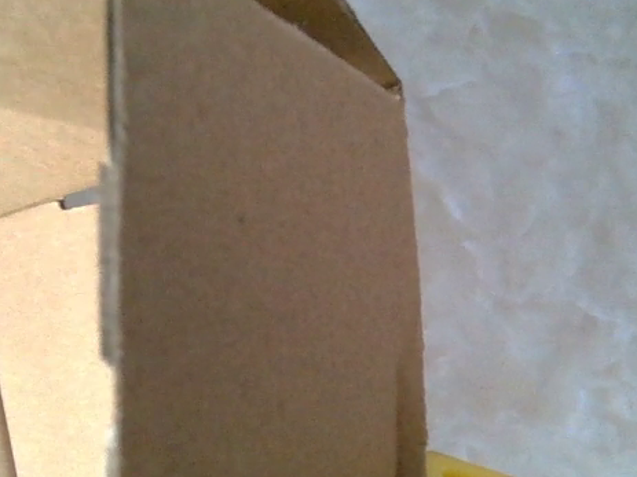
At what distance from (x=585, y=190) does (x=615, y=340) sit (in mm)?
79

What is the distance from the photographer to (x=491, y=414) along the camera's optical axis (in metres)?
0.242

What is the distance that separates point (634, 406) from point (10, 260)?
0.291 meters

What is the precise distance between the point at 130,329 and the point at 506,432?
0.784 feet

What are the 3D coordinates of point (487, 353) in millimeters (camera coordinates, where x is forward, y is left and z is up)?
(245, -78, -54)

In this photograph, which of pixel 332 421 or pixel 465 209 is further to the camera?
pixel 465 209

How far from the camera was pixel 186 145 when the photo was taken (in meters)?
0.050

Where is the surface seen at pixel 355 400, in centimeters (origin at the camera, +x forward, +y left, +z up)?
(6.0, -0.4, -1.8)

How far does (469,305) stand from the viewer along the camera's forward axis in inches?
9.62

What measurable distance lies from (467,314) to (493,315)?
14mm

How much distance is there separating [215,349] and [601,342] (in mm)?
269

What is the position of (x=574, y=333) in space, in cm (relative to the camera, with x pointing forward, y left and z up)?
(26.2, -12.8, -4.7)

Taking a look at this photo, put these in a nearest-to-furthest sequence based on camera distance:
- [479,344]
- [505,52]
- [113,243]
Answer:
[113,243] → [479,344] → [505,52]

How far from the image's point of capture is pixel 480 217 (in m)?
0.252

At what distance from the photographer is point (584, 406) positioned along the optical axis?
0.848 ft

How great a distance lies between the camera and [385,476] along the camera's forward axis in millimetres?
63

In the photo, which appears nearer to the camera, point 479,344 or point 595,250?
point 479,344

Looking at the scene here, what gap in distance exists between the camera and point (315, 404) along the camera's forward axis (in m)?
0.056

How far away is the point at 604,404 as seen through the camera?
0.862ft

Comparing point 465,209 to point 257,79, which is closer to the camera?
point 257,79

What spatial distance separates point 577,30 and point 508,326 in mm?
160

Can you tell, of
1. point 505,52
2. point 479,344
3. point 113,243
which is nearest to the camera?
point 113,243

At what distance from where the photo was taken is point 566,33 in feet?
0.920
